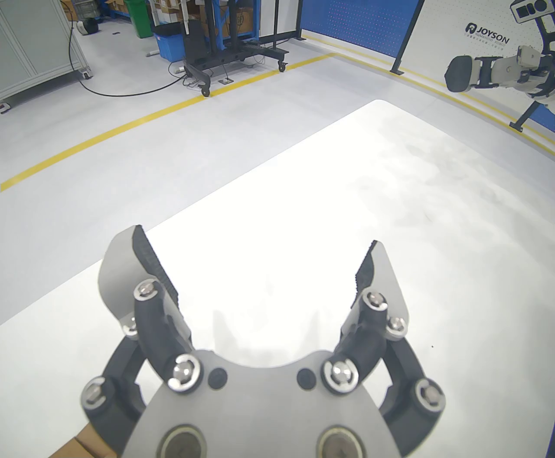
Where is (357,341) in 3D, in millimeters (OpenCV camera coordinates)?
(32, 38, 71)

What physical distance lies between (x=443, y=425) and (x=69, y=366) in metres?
0.425

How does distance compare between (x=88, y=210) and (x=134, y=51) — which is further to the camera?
(x=134, y=51)

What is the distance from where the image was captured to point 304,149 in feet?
1.467

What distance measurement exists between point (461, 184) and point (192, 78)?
8.078 feet

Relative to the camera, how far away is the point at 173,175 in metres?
1.255

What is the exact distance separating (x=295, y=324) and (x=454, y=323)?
0.228 meters

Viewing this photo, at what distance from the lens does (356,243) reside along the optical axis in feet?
1.088

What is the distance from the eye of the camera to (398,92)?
2.103m

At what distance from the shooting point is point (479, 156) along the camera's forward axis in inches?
19.56

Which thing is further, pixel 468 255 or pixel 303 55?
pixel 303 55

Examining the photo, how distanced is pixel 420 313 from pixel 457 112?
2.804 metres

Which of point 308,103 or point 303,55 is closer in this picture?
point 308,103

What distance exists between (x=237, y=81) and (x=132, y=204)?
1692 mm

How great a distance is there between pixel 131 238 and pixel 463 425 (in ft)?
1.262

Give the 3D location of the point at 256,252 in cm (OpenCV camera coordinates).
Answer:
(-1.4, 2.9, 30.8)

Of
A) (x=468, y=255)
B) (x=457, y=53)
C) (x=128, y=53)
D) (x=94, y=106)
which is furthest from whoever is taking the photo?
(x=128, y=53)

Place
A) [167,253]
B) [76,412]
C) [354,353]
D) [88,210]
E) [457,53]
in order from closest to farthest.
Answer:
[354,353] → [76,412] → [167,253] → [88,210] → [457,53]

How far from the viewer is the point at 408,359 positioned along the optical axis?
0.076 metres

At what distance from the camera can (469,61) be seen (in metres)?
0.310

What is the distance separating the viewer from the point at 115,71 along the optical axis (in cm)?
214.2

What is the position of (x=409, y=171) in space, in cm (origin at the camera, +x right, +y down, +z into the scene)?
(31.3, -13.3, 43.9)

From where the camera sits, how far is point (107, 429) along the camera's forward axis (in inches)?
2.21
